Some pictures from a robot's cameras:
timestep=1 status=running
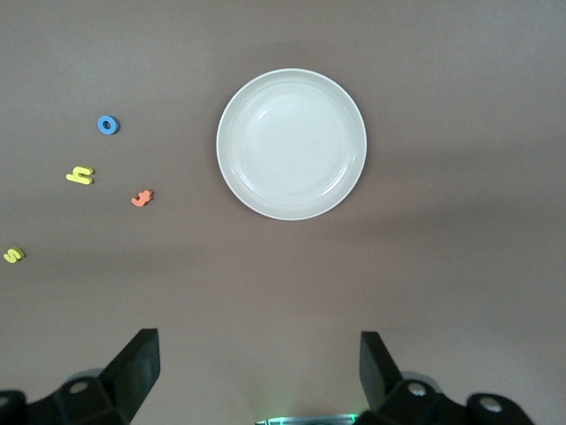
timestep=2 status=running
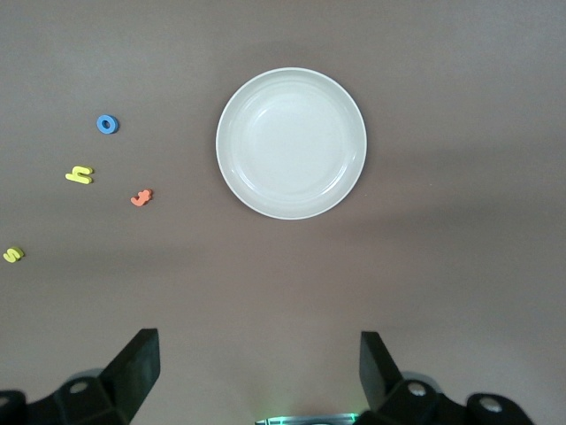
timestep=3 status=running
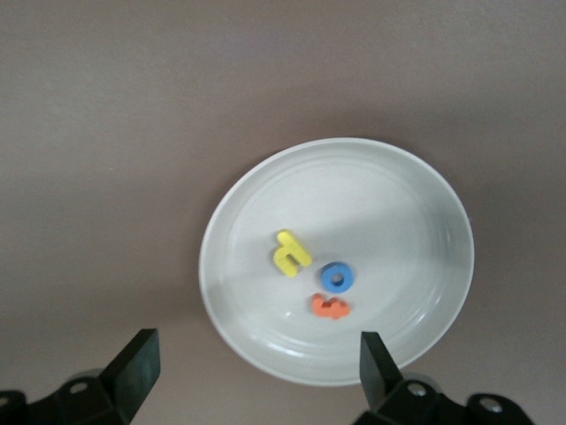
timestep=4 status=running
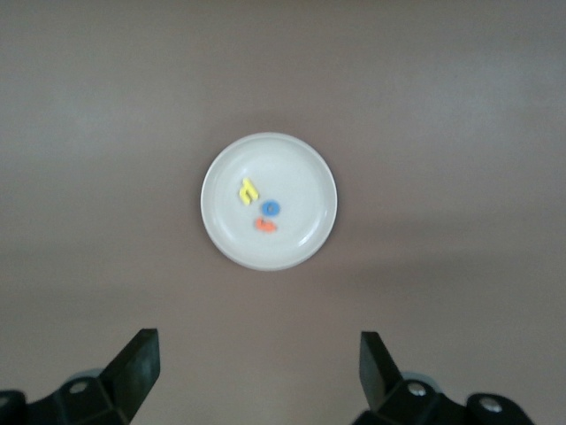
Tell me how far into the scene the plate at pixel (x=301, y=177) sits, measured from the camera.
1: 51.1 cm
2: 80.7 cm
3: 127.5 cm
1
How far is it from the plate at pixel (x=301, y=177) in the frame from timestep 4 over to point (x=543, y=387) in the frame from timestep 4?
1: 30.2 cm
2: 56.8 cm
2
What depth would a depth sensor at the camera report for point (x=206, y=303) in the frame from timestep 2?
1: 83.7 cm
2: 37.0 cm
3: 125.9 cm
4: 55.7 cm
4
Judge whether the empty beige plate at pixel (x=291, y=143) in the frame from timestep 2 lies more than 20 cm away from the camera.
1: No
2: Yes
2
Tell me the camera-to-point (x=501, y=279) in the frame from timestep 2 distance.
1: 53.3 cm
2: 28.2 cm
1
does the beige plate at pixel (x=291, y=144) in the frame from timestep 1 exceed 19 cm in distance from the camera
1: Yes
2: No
1
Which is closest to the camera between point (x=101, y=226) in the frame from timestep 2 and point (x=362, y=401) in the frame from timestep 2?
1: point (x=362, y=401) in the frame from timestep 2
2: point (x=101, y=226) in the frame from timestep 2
2
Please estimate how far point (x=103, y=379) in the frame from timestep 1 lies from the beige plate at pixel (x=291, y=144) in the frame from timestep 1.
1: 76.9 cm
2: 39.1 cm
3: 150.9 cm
2
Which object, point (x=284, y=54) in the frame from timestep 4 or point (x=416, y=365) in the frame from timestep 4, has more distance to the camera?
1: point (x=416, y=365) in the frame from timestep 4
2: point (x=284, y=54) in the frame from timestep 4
1
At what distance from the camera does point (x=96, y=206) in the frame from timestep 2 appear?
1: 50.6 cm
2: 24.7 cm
1
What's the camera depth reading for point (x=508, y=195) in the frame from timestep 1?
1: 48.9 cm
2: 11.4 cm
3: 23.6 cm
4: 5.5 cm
1
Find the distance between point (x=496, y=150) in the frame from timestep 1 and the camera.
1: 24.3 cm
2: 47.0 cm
2
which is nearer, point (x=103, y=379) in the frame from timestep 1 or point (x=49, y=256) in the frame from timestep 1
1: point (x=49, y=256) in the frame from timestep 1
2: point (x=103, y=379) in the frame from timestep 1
2
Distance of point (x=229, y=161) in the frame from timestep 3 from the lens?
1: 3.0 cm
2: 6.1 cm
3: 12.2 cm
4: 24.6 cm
4
